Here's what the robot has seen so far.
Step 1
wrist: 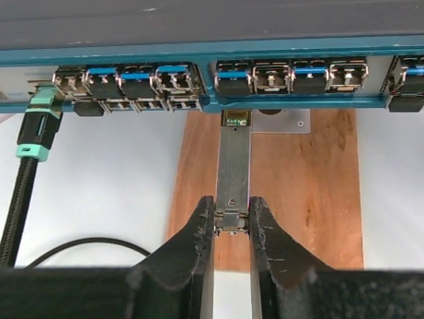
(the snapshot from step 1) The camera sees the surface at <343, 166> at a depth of 410 millimetres.
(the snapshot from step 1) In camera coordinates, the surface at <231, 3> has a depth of 137 millimetres.
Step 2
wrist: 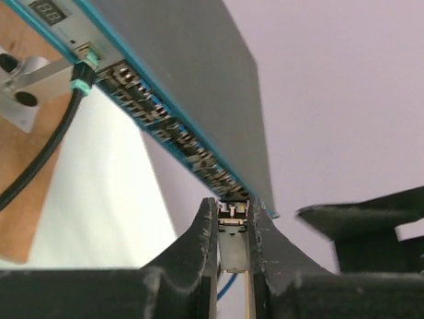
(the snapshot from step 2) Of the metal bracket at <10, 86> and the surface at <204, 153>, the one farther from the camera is the metal bracket at <10, 86>.
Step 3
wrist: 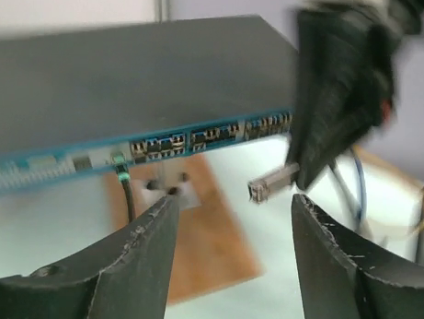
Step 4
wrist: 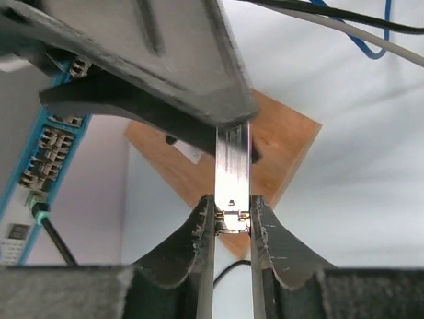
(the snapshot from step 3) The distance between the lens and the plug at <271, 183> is 246 millimetres.
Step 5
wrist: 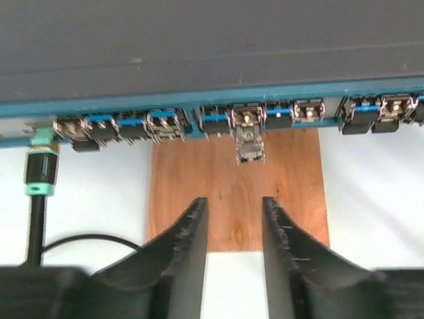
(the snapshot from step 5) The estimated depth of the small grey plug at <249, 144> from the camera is 171 millimetres.
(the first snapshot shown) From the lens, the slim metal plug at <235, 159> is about 144 millimetres away.
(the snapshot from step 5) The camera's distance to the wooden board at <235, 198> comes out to 443 millimetres.
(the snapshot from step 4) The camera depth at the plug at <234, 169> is 140 millimetres.
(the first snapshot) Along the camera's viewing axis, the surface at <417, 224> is 380 millimetres out.
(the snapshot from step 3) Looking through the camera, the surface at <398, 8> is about 255 millimetres away.
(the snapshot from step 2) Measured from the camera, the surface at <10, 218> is 465 millimetres away.
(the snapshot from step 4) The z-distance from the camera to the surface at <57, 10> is 112 millimetres.
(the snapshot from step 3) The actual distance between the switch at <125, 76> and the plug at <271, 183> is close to 295 millimetres.
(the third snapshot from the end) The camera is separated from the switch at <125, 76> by 469 millimetres.
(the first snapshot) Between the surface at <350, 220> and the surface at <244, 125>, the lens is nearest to the surface at <244, 125>.
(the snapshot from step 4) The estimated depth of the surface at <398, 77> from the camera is 411 millimetres.
